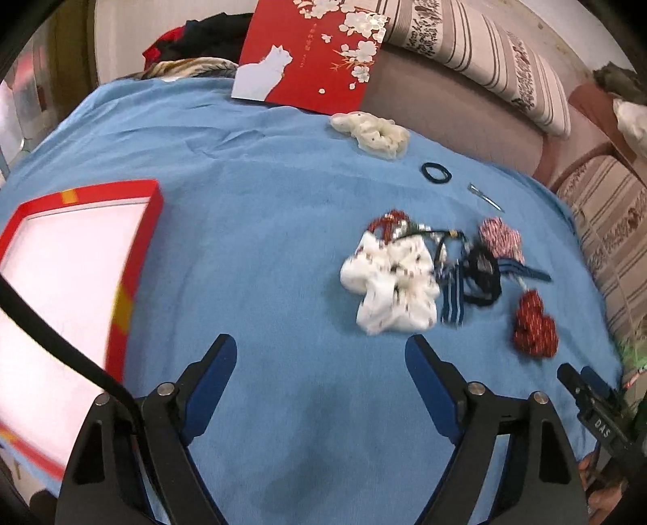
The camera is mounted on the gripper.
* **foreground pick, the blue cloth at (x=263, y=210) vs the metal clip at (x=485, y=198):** blue cloth
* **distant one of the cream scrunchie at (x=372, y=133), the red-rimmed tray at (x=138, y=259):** cream scrunchie
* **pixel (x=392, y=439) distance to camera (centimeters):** 14
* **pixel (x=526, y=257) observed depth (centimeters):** 29
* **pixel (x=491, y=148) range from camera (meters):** 0.46
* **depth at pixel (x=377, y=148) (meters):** 0.33
